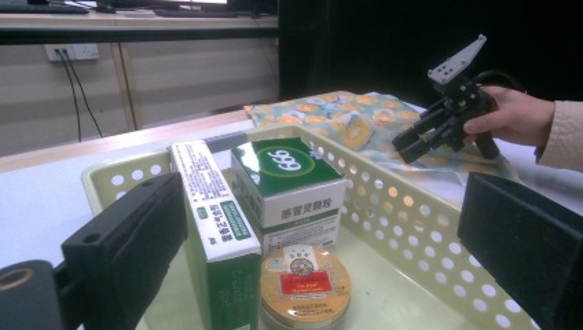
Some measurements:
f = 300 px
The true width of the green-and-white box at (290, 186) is 8.6 cm.
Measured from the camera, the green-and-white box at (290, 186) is 23.6 cm away.
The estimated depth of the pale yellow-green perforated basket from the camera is 25.0 cm.
